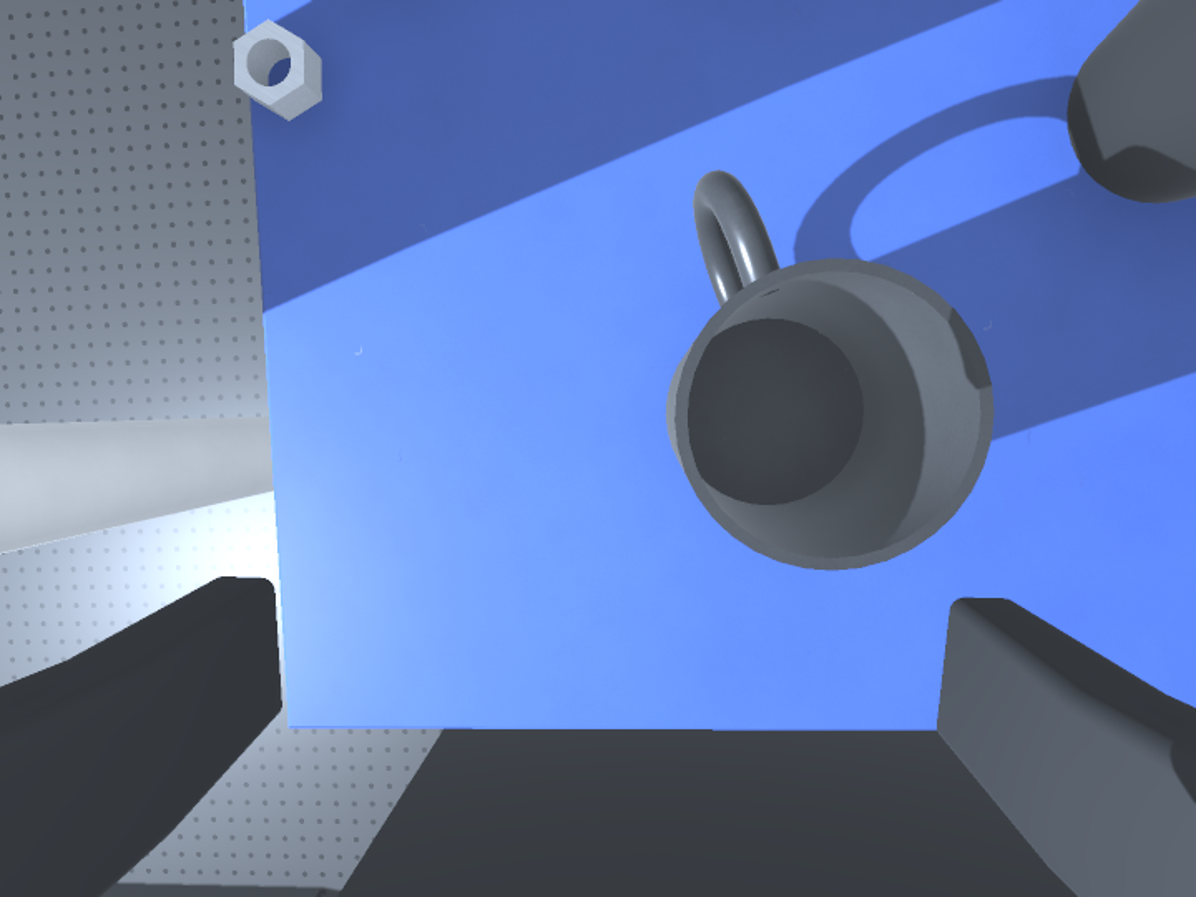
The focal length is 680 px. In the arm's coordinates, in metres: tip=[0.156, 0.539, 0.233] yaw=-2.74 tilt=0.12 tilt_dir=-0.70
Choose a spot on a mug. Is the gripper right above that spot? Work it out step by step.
Mug: pixel (824, 399)
Spot straight below the gripper: (633, 503)
Error right in the picture ≈ 0.067 m
Error up in the picture ≈ 0.041 m
Picture right, in the arm's axes = (cos(yaw), sin(yaw)) = (cos(-2.74), sin(-2.74)) = (-0.920, -0.391)
Picture up, in the arm's axes = (-sin(yaw), cos(yaw)) = (0.391, -0.920)
Move = error right × picture right + error up × picture up = 0.067 × (-0.920, -0.391) + 0.041 × (0.391, -0.920) = (-0.046, -0.064) m
Goal = tip + move = (0.156, 0.539) + (-0.046, -0.064) = (0.110, 0.475) m
Distance to move = √((-0.046)² + (-0.064)²) = 0.079 m
Lined up (within 0.02 m)? 0.079 ≥ 0.02, so no
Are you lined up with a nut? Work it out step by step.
Nut: pixel (263, 58)
Spot straight below the gripper: (633, 503)
Error right in the picture ≈ -0.139 m
Error up in the picture ≈ 0.160 m
Picture right, in the arm's axes = (cos(yaw), sin(yaw)) = (cos(-2.74), sin(-2.74)) = (-0.920, -0.391)
Picture up, in the arm's axes = (-sin(yaw), cos(yaw)) = (0.391, -0.920)
Move = error right × picture right + error up × picture up = -0.139 × (-0.920, -0.391) + 0.160 × (0.391, -0.920) = (0.190, -0.093) m
Goal = tip + move = (0.156, 0.539) + (0.190, -0.093) = (0.346, 0.446) m
Distance to move = √(0.190² + (-0.093)²) = 0.212 m
Lined up (within 0.02 m)? 0.212 ≥ 0.02, so no
